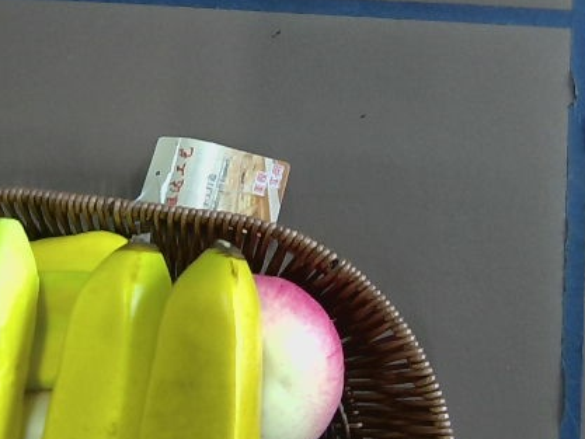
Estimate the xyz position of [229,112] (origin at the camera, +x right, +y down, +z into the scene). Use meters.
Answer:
(-0.034, -0.057, 0.344)

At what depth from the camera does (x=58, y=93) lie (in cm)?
34.9

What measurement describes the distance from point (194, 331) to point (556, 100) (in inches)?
8.99

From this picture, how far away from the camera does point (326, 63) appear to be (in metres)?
0.344

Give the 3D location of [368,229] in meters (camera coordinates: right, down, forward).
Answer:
(0.039, 0.005, 0.334)

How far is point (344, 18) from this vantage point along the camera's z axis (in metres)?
0.346

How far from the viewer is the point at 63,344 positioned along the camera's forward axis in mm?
242

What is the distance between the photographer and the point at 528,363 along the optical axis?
0.325m

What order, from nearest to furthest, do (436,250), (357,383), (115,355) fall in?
1. (115,355)
2. (357,383)
3. (436,250)

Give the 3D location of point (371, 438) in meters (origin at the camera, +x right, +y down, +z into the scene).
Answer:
(0.037, 0.102, 0.310)

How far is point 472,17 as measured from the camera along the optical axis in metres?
0.343

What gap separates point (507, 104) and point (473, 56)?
31 millimetres

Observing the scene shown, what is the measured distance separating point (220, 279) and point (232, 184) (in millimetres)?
111

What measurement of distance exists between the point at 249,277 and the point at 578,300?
182 millimetres

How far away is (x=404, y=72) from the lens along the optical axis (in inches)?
13.45

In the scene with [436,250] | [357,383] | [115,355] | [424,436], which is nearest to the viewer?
[115,355]

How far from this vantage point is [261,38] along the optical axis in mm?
347

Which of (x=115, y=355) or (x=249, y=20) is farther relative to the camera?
(x=249, y=20)

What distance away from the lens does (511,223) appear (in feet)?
1.089

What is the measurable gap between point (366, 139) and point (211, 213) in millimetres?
97

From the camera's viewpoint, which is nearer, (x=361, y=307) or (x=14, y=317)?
(x=14, y=317)

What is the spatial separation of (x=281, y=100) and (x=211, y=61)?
4.4 cm

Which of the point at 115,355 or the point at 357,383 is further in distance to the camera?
the point at 357,383
